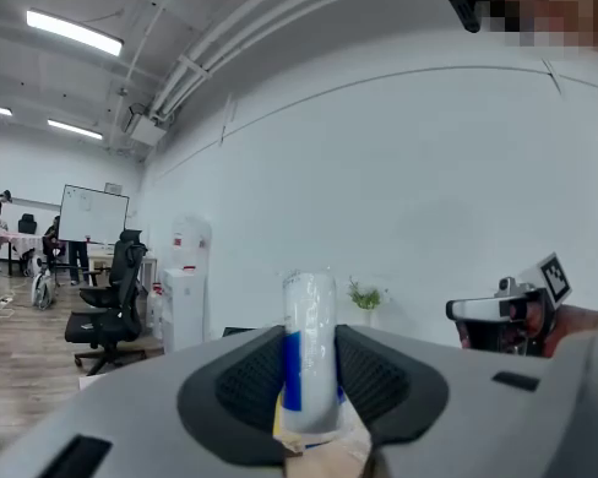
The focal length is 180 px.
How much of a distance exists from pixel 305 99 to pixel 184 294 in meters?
1.737

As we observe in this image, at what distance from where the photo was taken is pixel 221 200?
4.929ft

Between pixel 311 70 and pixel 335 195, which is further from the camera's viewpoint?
pixel 311 70

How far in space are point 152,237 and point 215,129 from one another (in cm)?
215.7

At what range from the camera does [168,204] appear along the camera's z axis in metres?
2.335

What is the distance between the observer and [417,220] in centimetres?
69.3

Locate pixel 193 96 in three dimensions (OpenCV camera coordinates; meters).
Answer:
(-1.834, -2.447, 2.462)

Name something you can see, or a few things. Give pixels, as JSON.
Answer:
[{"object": "small can", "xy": [309, 347]}]

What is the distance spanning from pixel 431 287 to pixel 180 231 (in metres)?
1.713

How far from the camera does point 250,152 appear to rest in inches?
53.01

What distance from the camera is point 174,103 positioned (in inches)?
69.67

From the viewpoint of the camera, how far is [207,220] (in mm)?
1603

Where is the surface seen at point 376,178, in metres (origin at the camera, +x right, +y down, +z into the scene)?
(0.364, -0.286, 0.804)

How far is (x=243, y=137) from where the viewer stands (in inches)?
56.62

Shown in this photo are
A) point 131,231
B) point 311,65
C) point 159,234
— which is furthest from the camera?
point 159,234

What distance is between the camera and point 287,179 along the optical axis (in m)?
1.106

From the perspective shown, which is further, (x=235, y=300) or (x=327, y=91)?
(x=235, y=300)

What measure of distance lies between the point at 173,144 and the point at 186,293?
2.793 meters
